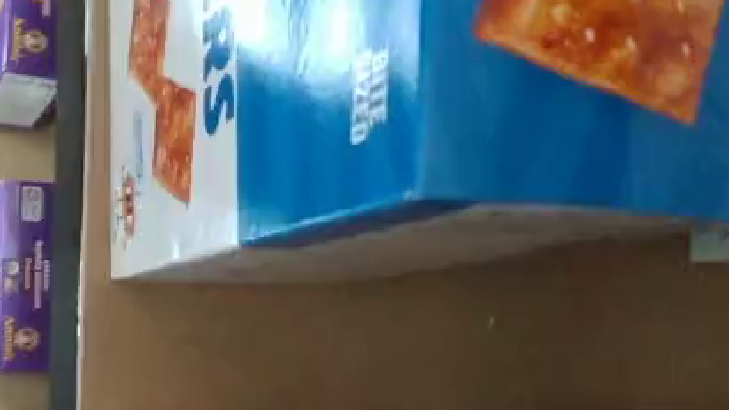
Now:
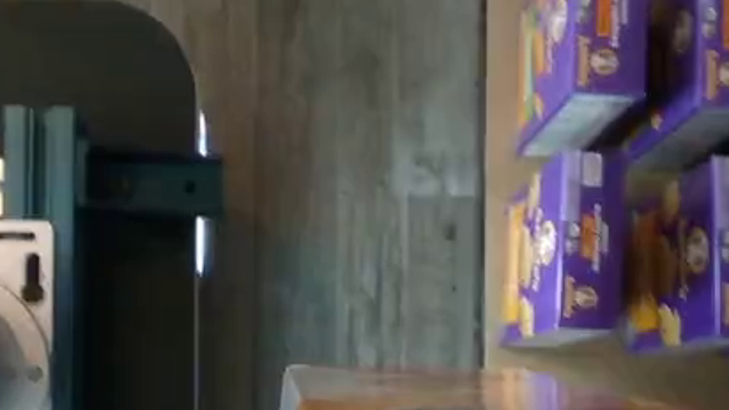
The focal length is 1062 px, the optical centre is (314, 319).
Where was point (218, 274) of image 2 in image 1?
out of view
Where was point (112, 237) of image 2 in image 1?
out of view
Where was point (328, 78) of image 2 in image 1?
out of view
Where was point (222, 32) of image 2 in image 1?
out of view
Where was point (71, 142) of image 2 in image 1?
out of view
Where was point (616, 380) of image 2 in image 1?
hidden
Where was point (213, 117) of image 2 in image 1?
out of view
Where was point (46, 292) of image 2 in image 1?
out of view
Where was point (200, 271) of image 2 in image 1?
out of view
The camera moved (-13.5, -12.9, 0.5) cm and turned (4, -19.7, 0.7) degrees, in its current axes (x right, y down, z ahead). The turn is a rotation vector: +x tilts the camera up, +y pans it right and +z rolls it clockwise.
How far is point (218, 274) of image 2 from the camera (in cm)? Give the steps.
Match in image 1: out of view, so can't triangulate
Estimated depth: about 108.9 cm
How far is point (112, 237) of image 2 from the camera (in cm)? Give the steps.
Match in image 1: out of view, so can't triangulate
Estimated depth: about 73.4 cm
